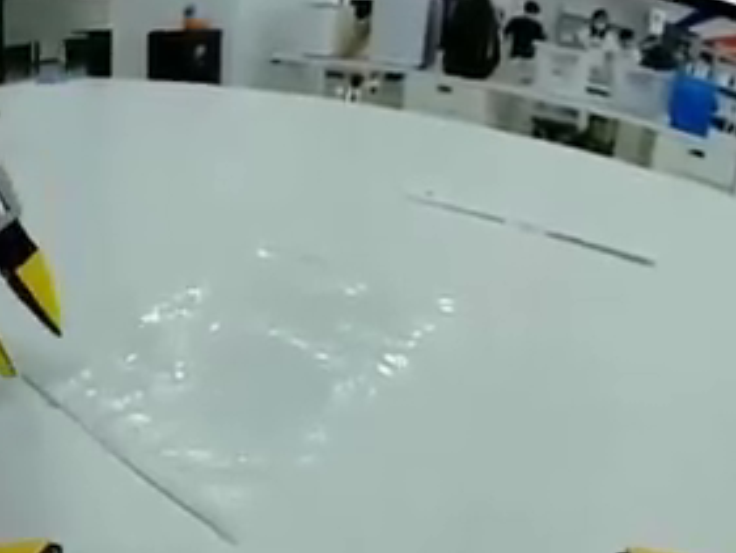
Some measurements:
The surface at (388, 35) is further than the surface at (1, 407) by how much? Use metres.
About 2.05 metres
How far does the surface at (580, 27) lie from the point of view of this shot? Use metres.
About 4.64 metres
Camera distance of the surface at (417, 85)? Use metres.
About 2.28 metres
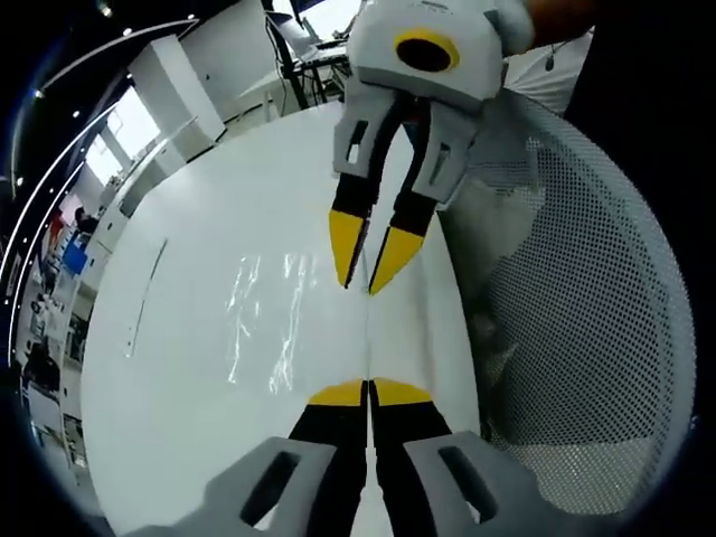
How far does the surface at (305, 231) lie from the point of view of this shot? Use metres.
About 0.32 metres
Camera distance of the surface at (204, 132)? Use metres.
About 2.74 metres
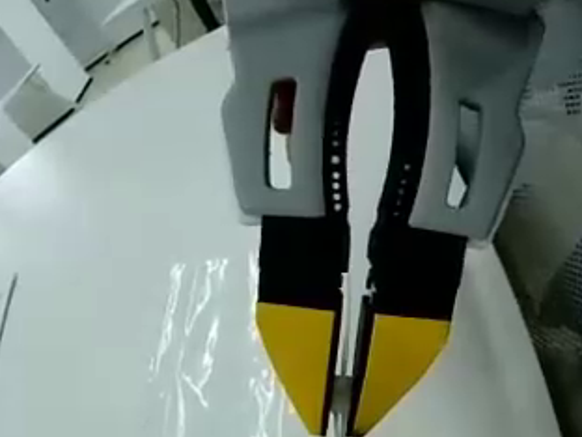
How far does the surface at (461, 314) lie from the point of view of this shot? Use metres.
About 0.21 metres
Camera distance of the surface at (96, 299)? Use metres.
About 0.36 metres
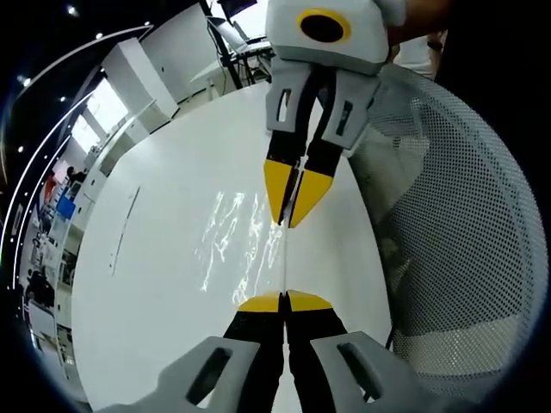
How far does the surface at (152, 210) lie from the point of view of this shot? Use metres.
About 0.37 metres
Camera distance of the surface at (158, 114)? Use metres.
About 2.93 metres
